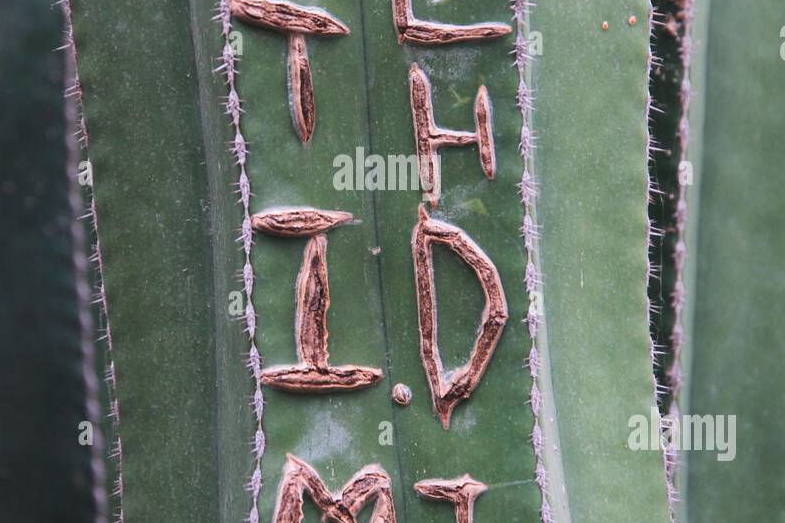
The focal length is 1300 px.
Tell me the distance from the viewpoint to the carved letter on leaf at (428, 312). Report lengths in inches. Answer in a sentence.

Seen from the camera, the carved letter on leaf at (428, 312) lies at a depth of 11.2 in.

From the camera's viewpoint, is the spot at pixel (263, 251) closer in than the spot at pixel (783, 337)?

Yep

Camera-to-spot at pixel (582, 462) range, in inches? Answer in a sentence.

Along the camera's viewing axis, the spot at pixel (582, 462) is 11.8 in out.

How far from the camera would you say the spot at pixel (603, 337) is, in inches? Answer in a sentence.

Relative to the camera, the spot at pixel (603, 337) sits at a depth of 12.0 in.

